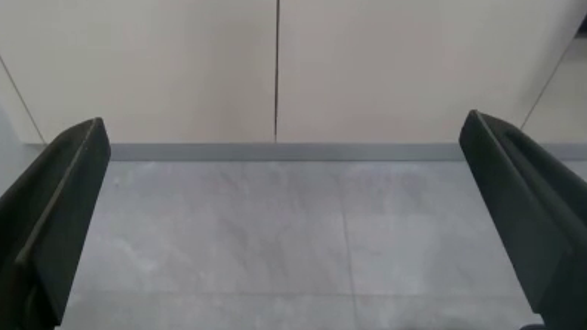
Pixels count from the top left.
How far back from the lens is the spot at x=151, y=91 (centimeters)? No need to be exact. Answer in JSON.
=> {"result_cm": 77}
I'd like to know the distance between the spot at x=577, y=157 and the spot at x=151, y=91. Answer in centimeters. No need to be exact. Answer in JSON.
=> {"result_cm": 87}
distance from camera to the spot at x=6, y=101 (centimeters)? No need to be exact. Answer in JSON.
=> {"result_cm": 77}
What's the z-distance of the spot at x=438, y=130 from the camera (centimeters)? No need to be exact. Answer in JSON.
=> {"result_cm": 88}
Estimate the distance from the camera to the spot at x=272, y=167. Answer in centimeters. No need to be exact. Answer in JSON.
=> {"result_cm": 102}
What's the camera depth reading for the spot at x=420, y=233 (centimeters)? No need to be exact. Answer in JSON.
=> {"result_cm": 94}
